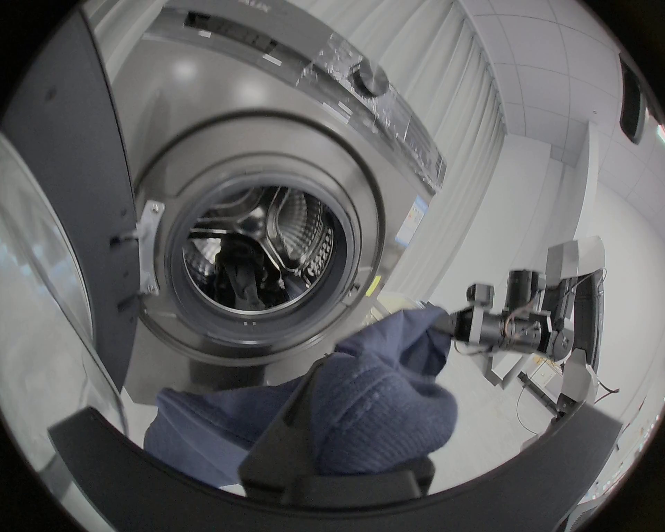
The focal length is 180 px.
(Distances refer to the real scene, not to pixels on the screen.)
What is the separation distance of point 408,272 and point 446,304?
3.047 ft

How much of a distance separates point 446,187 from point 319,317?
1560mm

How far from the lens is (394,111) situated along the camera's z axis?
224 millimetres

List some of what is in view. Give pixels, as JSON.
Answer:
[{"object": "blue cloth", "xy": [388, 409]}]

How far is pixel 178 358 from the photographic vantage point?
248 millimetres

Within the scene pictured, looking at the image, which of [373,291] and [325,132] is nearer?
[325,132]

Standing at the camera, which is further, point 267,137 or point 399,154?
point 399,154

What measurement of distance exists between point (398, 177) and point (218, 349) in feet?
1.56

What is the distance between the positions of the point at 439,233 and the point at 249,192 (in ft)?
5.67

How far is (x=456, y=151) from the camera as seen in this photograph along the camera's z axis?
1121 mm

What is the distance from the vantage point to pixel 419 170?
1.020 ft

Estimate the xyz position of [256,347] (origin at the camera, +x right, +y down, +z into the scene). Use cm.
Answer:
(-15.9, 17.3, 34.3)

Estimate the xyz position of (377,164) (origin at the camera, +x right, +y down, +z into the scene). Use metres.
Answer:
(0.075, -0.166, 0.266)

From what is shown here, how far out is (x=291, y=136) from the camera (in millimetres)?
196

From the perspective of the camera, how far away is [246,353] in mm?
335

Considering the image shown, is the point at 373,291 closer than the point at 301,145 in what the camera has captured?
No

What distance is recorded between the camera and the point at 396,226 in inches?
14.44

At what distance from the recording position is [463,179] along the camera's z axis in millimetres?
1357
